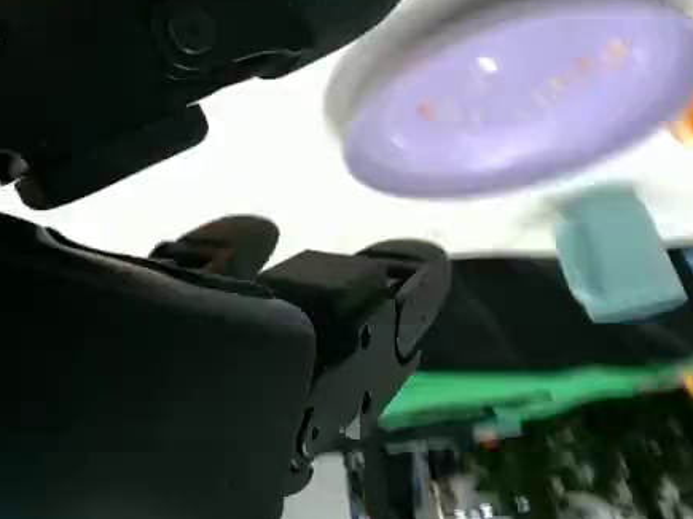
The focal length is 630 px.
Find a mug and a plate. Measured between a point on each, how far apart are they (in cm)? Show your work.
Mug: at (612, 253), depth ≈ 51.1 cm
Plate: at (524, 93), depth ≈ 34.9 cm
Offset across the image ≈ 16.6 cm
Depth offset = 51.1 − 34.9 = 16.2 cm
Straight-line distance = √(offset across the image² + depth offset²) = √(16.6² + 16.2²) = 23.2 cm
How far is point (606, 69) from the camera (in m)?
0.339
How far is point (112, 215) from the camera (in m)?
0.414
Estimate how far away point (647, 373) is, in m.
1.041
